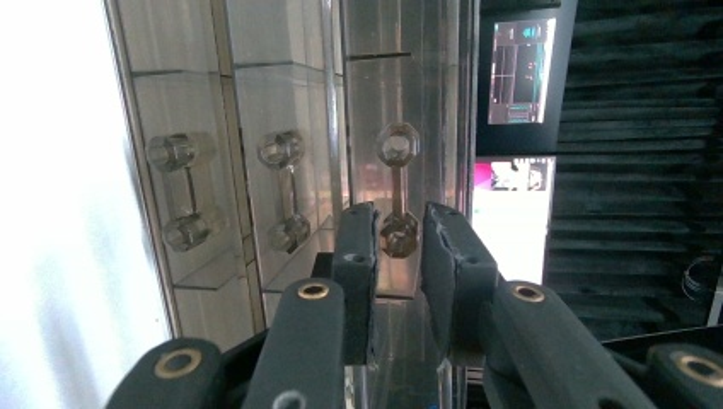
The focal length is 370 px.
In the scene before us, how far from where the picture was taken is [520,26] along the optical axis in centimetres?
148.3

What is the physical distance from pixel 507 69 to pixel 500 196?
538 millimetres

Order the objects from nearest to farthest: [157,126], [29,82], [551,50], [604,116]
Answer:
[29,82], [157,126], [551,50], [604,116]

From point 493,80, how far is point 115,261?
167.7cm

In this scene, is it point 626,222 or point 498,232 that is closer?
point 498,232

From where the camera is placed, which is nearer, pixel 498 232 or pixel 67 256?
pixel 67 256

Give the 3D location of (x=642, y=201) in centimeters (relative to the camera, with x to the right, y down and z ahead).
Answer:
(133.4, -1.8, 173.8)

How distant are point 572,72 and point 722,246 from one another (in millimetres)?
1058

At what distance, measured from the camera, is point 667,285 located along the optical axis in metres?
1.781

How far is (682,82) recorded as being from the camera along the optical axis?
5.304 ft

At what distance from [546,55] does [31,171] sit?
1.745m

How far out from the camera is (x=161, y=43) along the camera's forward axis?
0.348ft

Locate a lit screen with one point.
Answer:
(520, 72)

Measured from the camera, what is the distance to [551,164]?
1.544 metres

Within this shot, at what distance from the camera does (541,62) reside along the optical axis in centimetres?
150.6

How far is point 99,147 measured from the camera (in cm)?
10.6

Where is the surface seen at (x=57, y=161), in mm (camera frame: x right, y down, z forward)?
(-77, -11, 94)

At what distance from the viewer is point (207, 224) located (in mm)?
119
